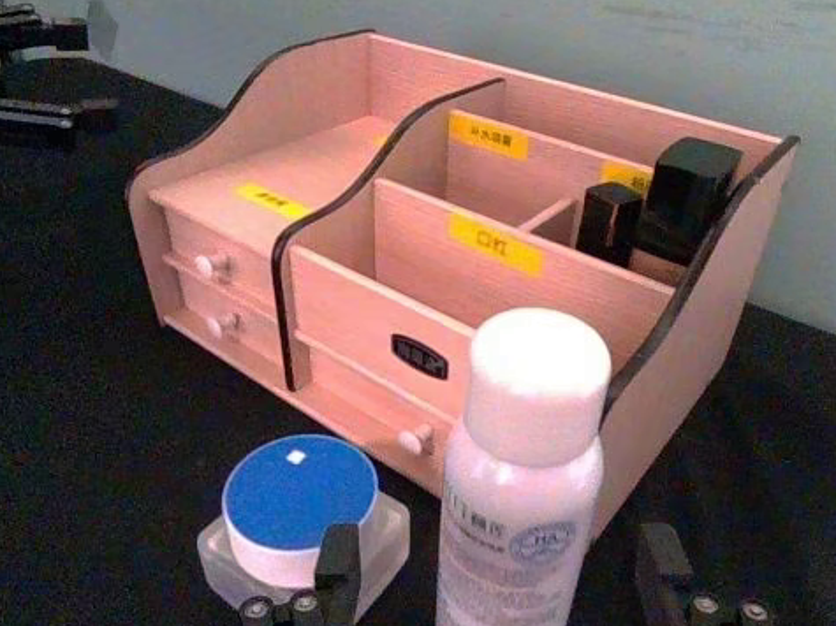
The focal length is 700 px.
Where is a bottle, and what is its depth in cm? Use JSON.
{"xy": [525, 468], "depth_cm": 17.2}
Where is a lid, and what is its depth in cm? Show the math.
Location: (539, 361)
Edge pixels: (530, 465), (545, 309)
Apparent size = sqrt((545 - 530)**2 + (465 - 309)**2) = 157 px
Real size ~ 4.0 cm
Distance = focal length * real size / apparent size = 700 * 4.0 / 157 = 17.8 cm
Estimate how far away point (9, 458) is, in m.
0.318
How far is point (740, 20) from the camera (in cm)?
40.1
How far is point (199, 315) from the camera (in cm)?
40.1
